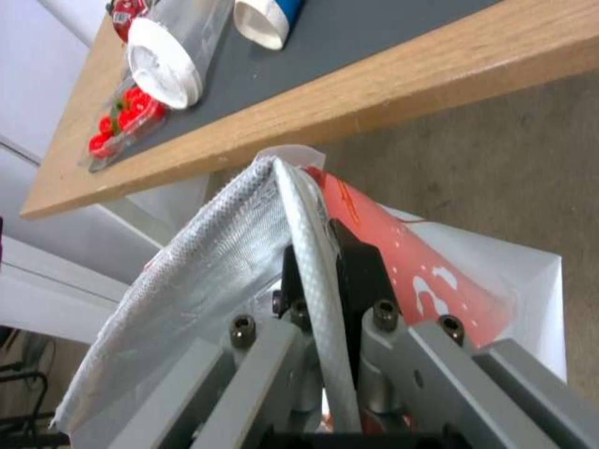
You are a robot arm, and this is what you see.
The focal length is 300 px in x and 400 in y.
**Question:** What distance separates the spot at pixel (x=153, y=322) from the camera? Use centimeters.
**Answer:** 14.9 cm

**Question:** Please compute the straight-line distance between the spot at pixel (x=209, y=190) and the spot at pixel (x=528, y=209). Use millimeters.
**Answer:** 1339 mm

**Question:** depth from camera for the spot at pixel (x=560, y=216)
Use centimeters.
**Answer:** 72.1 cm

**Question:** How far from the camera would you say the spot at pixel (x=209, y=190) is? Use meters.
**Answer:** 1.577 m

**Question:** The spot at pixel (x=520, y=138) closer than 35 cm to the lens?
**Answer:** No

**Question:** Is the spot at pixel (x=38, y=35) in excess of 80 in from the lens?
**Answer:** No

